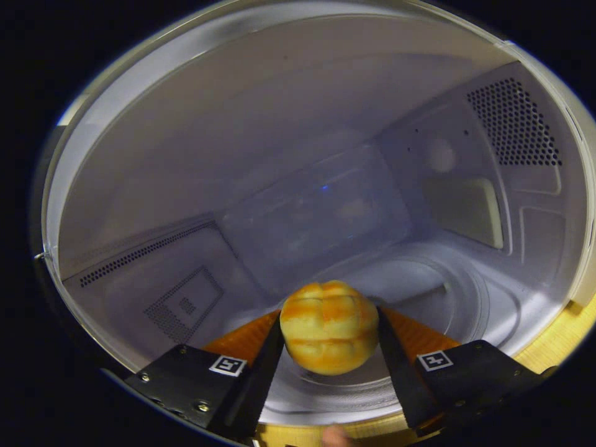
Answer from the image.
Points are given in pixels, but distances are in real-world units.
direct distance point 478,195–point 169,279:
290 mm
point 370,216 depth estimate:
274 mm
point 388,299 depth estimate:
172 mm
estimated 3D distance, point 388,299 to point 424,307:
42 mm
measured distance point 370,216 to point 329,364:
231 mm
